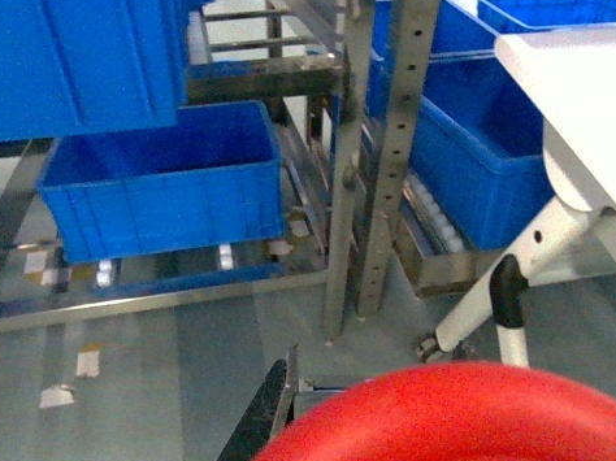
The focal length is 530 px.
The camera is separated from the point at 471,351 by 111.6 centimeters.
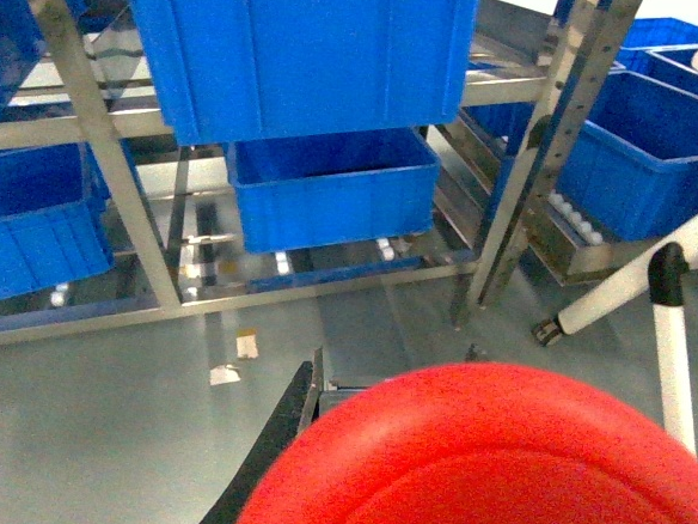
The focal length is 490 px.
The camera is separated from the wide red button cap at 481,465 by 7.0 centimeters.
